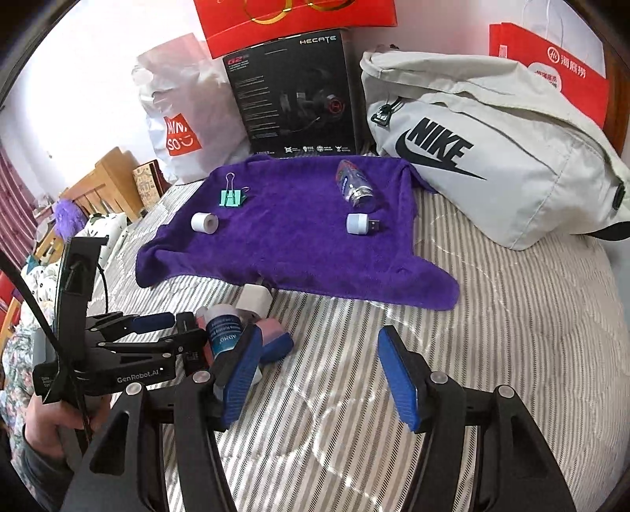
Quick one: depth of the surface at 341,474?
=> Roughly 5.2 inches from the viewpoint.
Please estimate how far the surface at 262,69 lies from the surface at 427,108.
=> That's roughly 10.4 inches.
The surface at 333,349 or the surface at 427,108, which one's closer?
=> The surface at 333,349 is nearer the lens.
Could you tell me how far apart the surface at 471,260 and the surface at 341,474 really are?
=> Estimated: 9.5 inches.
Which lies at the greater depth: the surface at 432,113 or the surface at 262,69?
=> The surface at 262,69 sits farther back.
